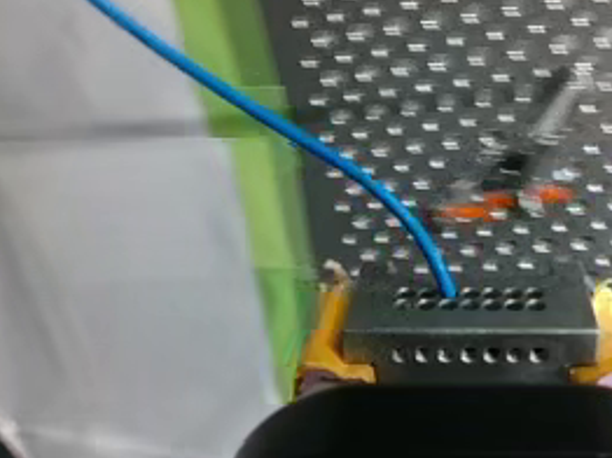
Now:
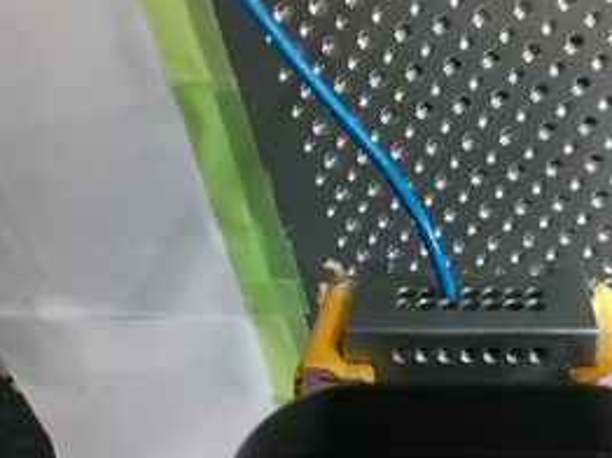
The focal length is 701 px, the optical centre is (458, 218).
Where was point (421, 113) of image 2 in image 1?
hidden
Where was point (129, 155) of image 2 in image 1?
[203, 313]
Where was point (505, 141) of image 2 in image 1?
hidden
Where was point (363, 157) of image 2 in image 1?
hidden
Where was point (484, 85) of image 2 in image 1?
hidden
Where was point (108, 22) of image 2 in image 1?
[199, 202]
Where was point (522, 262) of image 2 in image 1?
hidden
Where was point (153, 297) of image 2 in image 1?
[207, 438]
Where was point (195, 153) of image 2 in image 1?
[264, 319]
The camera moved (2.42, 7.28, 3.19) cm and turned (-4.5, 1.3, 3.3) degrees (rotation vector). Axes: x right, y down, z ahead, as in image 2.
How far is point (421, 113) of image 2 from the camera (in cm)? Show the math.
Same point in image 1: hidden, so can't triangulate
Depth ≈ 36.3 cm
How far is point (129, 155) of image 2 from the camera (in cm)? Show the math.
Same point in image 1: (203, 313)
Lens distortion: small
With the camera's turn undone = (203, 313) rotated by (4.5, -1.3, -3.3) degrees = (191, 273)
Disparity in y = 273 - 155 = 118 px
Pixels from centre = 273 - 218 = 55 px
Depth = (focal length · move down - pixels from centre · move ahead) / disparity = (701 · 7.28 - 55 · 3.19) / 118 = (5103.28 - 175.45) / 118 = 4927.83 / 118 = 41.8 cm
